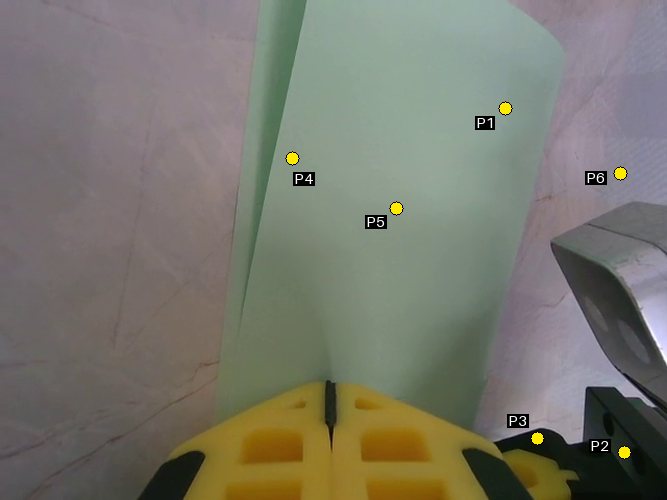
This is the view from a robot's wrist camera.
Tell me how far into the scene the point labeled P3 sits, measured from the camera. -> It's about 121 millimetres away.
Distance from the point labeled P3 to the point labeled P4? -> Best guess: 110 millimetres.
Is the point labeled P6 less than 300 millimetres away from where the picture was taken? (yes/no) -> Yes.
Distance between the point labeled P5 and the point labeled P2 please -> Roughly 95 millimetres.
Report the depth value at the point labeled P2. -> Roughly 113 millimetres.
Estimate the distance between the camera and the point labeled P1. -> Close to 117 millimetres.
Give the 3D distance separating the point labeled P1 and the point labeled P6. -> Around 115 millimetres.
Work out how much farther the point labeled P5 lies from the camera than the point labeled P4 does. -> 21 millimetres.
